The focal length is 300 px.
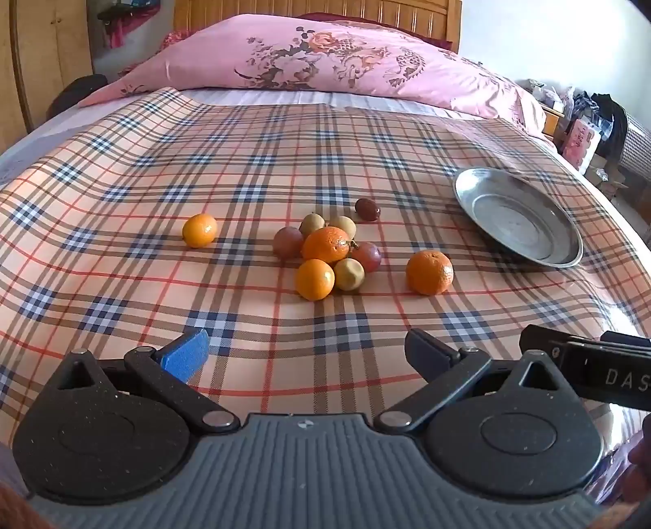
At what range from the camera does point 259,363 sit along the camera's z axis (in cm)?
19.7

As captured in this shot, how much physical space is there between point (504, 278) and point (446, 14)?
7.006 ft

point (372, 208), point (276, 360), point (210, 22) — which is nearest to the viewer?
point (276, 360)

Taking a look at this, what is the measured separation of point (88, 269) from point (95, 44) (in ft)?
8.37

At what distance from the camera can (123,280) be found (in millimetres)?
246

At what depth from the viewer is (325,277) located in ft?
0.78

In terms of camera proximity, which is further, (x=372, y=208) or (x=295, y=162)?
(x=295, y=162)

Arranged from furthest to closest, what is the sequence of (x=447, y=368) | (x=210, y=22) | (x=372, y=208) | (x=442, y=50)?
(x=210, y=22), (x=442, y=50), (x=372, y=208), (x=447, y=368)

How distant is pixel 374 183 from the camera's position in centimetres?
38.5

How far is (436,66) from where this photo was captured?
0.81 meters

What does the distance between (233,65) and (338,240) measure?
76.5cm

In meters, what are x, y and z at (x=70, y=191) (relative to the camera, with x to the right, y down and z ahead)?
(-0.334, -0.093, 0.318)

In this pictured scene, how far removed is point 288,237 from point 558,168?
1.858 feet

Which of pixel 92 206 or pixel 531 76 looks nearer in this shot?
pixel 92 206

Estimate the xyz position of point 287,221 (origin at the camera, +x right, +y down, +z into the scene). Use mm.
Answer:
(-24, -38, 324)

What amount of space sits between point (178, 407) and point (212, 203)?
0.31 metres

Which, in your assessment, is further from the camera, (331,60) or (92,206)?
(331,60)

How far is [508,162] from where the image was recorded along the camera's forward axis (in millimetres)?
449

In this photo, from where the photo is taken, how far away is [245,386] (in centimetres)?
18.0

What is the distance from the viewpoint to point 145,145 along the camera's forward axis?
46.7cm

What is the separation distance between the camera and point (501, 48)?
150.7 cm

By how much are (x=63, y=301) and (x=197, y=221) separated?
6.39 inches

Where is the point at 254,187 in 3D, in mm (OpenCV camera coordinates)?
(-69, -88, 370)
